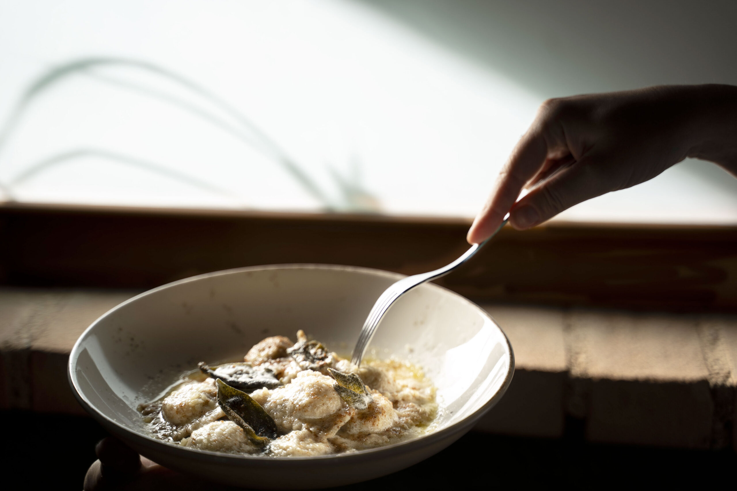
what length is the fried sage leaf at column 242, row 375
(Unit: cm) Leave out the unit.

4.8

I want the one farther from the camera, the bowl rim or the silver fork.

silver fork

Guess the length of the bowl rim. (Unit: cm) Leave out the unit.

20.0

